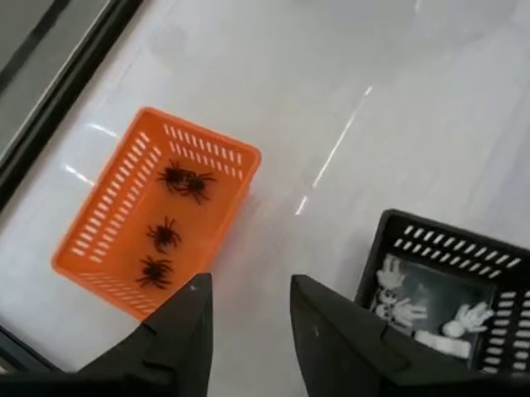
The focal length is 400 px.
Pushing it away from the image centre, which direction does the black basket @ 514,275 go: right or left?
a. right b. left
a. right
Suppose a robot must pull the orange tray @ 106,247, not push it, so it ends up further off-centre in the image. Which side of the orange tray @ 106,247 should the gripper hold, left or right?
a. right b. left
b. left
